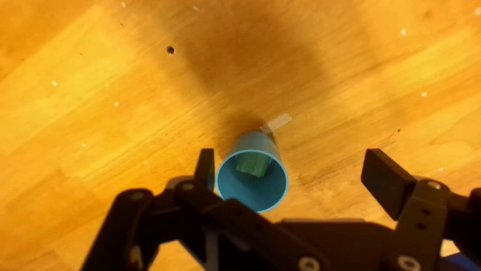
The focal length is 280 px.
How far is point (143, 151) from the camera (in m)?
0.383
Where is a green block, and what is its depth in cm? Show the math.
Location: (253, 164)
Edge pixels: (236, 158), (268, 167)
Apparent size = sqrt((268 - 236)^2 + (167 - 158)^2) = 33 px
True size ≈ 4.1 cm
Depth = focal length * true size / apparent size = 280 * 4.1 / 33 = 34.8 cm
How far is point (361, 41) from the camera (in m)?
0.307
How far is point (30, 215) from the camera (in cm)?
44.5
